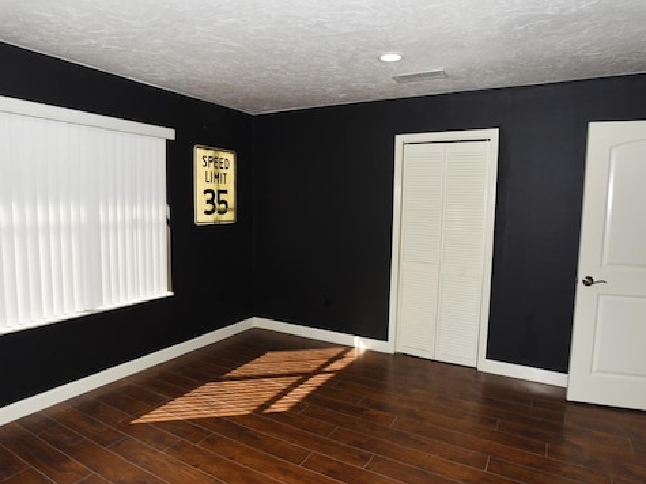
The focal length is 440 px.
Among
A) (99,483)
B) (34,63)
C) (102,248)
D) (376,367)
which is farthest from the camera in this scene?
(376,367)

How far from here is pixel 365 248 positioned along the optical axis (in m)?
4.58

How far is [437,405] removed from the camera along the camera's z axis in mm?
3354

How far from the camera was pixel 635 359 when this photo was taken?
11.2 ft

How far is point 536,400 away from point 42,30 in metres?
4.27

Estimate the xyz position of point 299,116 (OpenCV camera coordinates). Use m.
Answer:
(-0.26, -1.39, 4.80)

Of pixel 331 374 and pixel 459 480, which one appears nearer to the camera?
pixel 459 480

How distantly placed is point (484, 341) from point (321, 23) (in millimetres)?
3064

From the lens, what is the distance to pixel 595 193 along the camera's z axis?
3.42m

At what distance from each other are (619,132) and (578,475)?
7.78 feet

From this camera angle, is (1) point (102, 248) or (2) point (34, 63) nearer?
(2) point (34, 63)

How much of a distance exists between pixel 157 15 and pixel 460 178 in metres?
2.89

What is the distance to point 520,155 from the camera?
3861mm

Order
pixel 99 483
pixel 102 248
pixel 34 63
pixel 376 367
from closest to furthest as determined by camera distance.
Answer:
pixel 99 483
pixel 34 63
pixel 102 248
pixel 376 367

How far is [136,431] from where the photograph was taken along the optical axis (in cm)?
280

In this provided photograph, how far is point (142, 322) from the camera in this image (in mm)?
3775

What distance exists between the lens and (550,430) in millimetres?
3049

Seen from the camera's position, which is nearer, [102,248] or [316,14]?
[316,14]

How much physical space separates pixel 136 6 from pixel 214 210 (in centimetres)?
253

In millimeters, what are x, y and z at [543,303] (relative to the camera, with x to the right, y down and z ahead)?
(1870, 530, 3832)

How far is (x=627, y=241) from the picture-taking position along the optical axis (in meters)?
3.37

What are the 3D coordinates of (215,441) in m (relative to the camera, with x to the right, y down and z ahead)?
(-0.69, 1.27, 2.74)

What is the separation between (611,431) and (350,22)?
124 inches
